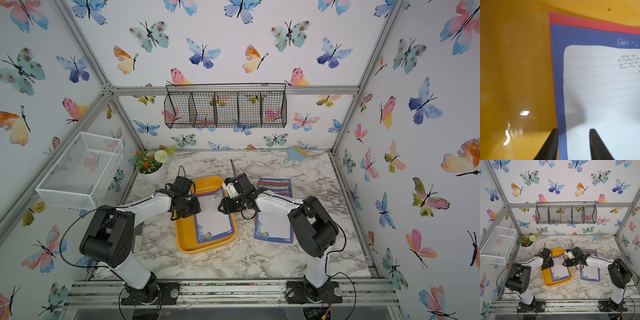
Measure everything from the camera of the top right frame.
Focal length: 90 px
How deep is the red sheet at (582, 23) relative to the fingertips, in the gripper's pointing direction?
approximately 0.028 metres

